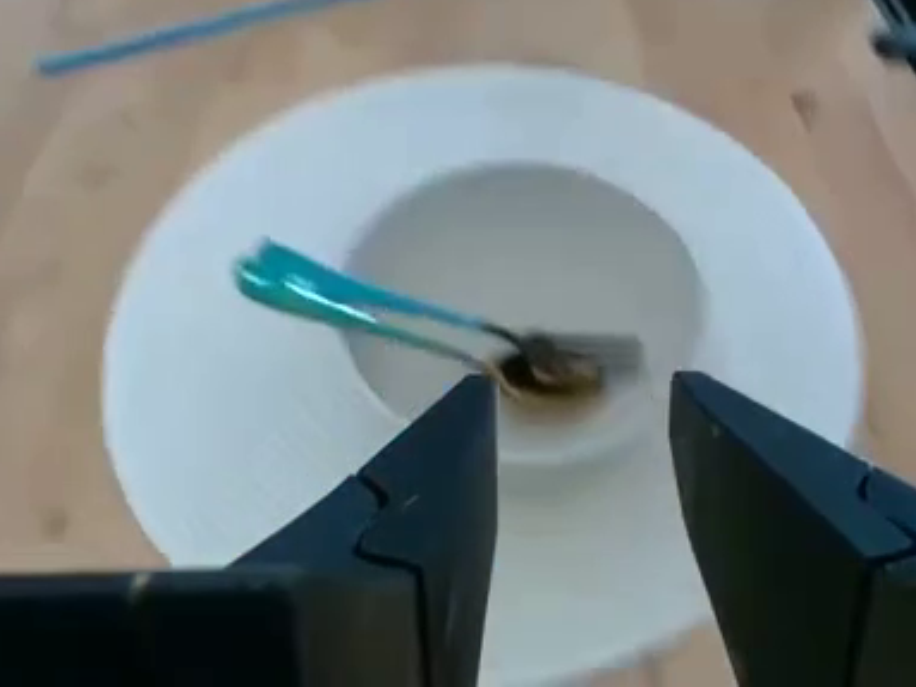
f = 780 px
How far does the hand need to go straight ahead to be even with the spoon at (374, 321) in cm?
Projected onto the approach axis, the distance from the fingertips to the spoon at (374, 321) comes to 18.0 centimeters.
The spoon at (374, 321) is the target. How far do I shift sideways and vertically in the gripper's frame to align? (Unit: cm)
To line the gripper up with the spoon at (374, 321) in its own frame, it should move 6.2 centimeters to the left and 6.9 centimeters down.
